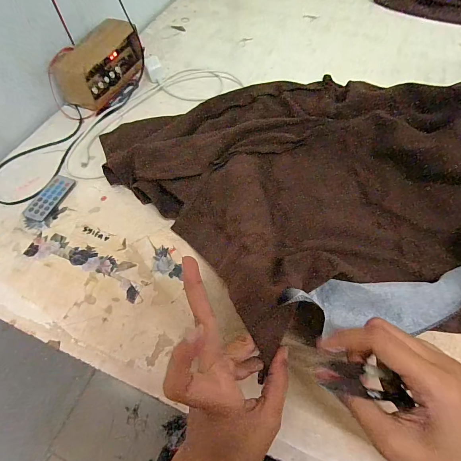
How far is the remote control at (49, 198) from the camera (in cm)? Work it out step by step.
Opposite edges: (69, 178), (28, 219)
Physical size across the view ≈ 9.1 cm
Size in the image = √((69 - 28)² + (219 - 178)²) = 58 px
Focal length ≈ 300 px
Distance = focal length · physical size / size in the image = 300 · 9.1 / 58 = 47.1 cm
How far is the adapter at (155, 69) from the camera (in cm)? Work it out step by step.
Opposite edges: (150, 55), (158, 83)
Physical size across the view ≈ 5.9 cm
Size in the image = √((158 - 150)² + (83 - 55)²) = 29 px
Distance = focal length · physical size / size in the image = 300 · 5.9 / 29 = 61.0 cm
